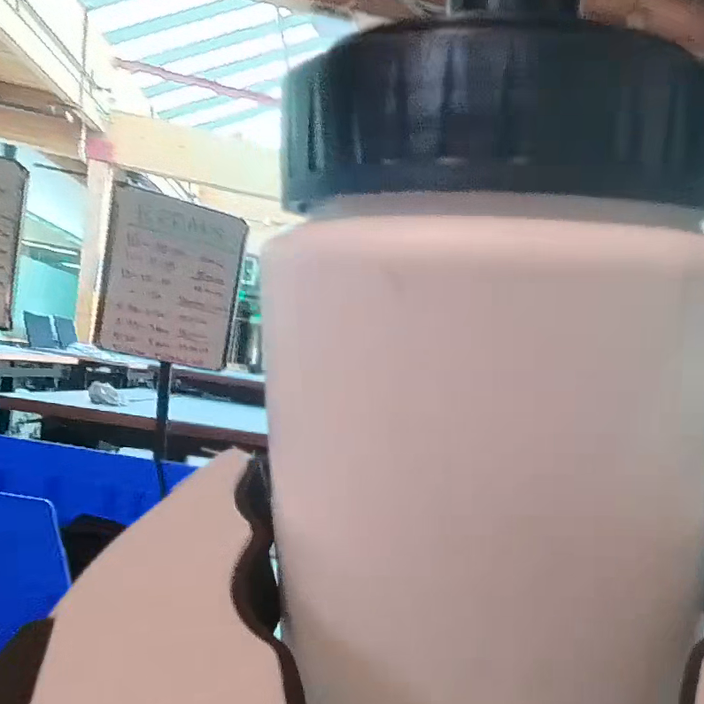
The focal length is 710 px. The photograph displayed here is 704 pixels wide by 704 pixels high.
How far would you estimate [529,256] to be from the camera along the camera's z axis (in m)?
0.075

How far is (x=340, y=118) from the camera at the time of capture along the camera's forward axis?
0.089 m

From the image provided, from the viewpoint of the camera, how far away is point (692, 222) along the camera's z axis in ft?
0.280

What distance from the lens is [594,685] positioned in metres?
0.081

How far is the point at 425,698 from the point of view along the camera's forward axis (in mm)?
85

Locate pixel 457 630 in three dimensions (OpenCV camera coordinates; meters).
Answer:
(0.013, 0.034, 0.082)

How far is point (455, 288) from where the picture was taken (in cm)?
7.7

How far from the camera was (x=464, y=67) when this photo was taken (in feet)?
0.264

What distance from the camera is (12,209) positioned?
1.617m

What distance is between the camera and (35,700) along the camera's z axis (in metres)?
0.078
